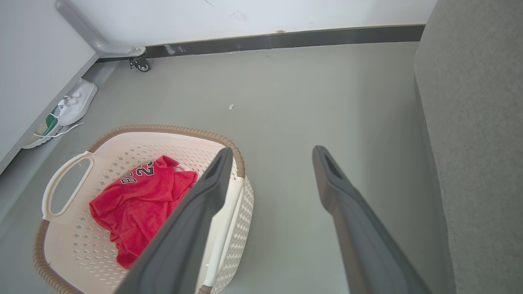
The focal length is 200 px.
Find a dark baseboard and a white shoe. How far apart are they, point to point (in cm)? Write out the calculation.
Dark baseboard: at (402, 33), depth ≈ 48.8 cm
White shoe: at (73, 105), depth ≈ 61.2 cm
Difference across the image ≈ 95.3 cm
Depth difference = 61.2 − 48.8 = 12.4 cm
Straight-line distance = √(difference across the image² + depth difference²) = √(95.3² + 12.4²) = 96.1 cm
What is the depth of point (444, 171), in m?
0.218
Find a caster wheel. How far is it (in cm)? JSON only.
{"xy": [144, 67], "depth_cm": 66.8}
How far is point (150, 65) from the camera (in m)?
0.693
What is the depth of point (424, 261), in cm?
28.4
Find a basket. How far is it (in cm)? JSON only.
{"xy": [77, 266], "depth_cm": 26.3}
